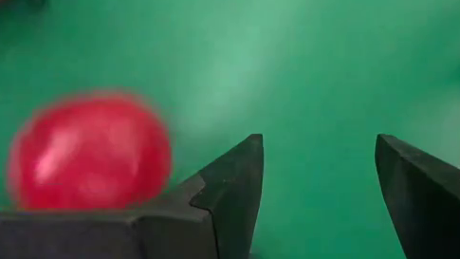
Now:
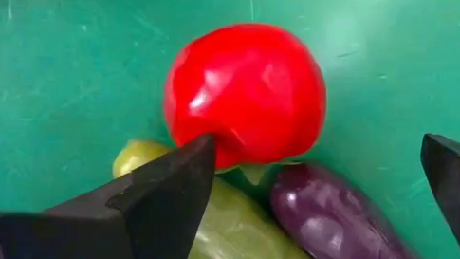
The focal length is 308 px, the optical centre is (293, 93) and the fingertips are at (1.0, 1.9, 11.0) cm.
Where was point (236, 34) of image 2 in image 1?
[83, 108]
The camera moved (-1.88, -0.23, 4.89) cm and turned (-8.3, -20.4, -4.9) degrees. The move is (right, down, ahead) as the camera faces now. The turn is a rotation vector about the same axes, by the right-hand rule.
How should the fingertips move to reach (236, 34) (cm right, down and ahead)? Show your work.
Same point in image 1: (83, 108)
Lens distortion: small, but the shift is too small to rely on once the turn is undone
Estimated depth ~ 12.0 cm
Right of the camera = (x - centre x) * depth / focal length = (236 - 293) * 12.0 / 308 = -2.2 cm
Down from the camera = (y - centre y) * depth / focal length = (34 - 93) * 12.0 / 308 = -2.3 cm
From the fingertips = (right, down, depth) - fingertips = (-2.2, -2.3, 12.0) - (1.0, 1.9, 11.0) = (-3.2, -4.2, 1.0) cm
If I closed now, would that point be between the fingertips? no
